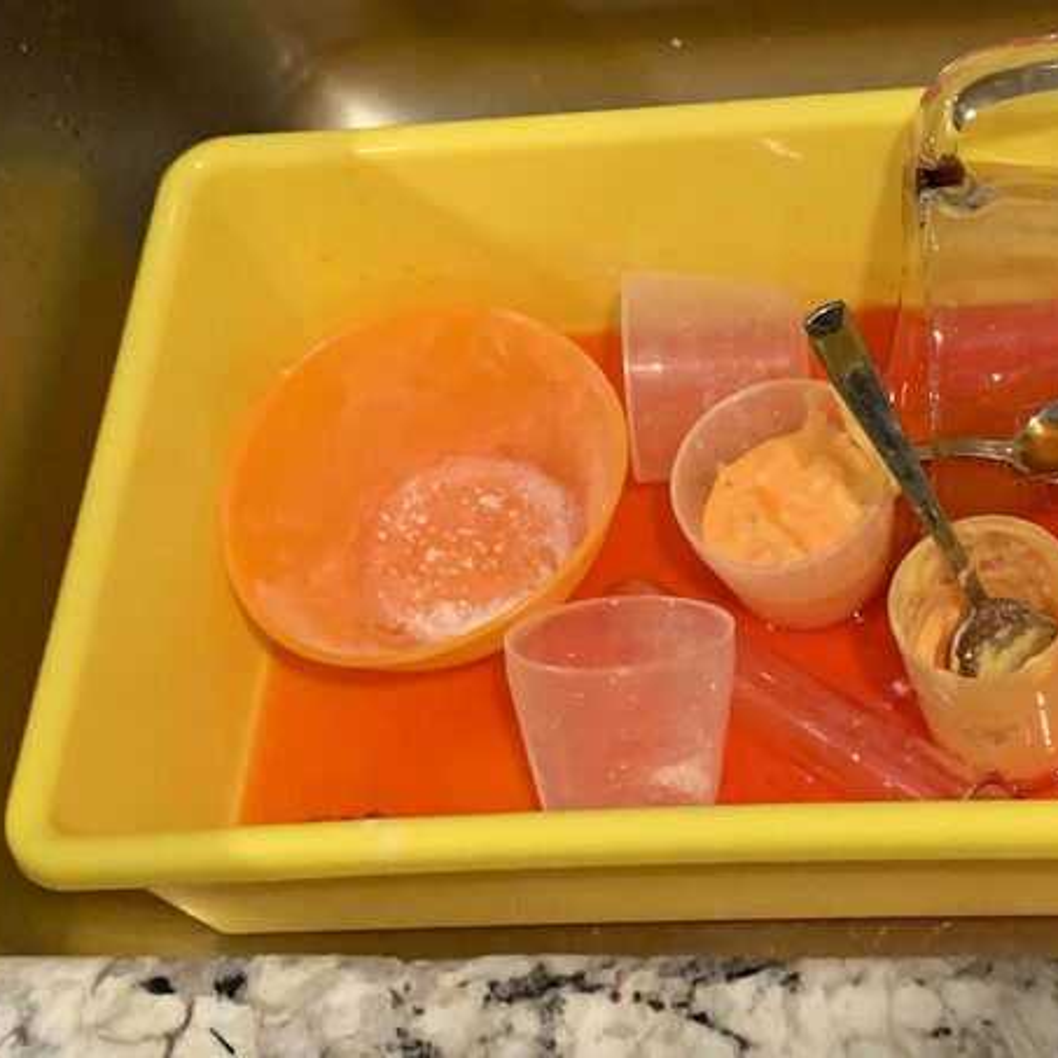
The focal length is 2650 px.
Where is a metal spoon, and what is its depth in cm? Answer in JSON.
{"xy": [881, 423], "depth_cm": 61.7}
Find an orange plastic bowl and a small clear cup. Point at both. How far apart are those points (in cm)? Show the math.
Orange plastic bowl: pixel (423, 489), depth ≈ 72.0 cm
Small clear cup: pixel (1024, 697), depth ≈ 62.4 cm
Gap in the image plane ≈ 16.4 cm
Depth gap = 72.0 - 62.4 = 9.6 cm
Straight-line distance = √(gap in the image plane² + depth gap²) = √(16.4² + 9.6²) = 19.0 cm
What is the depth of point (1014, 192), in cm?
67.1
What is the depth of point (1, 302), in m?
0.680
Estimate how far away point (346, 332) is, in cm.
71.1
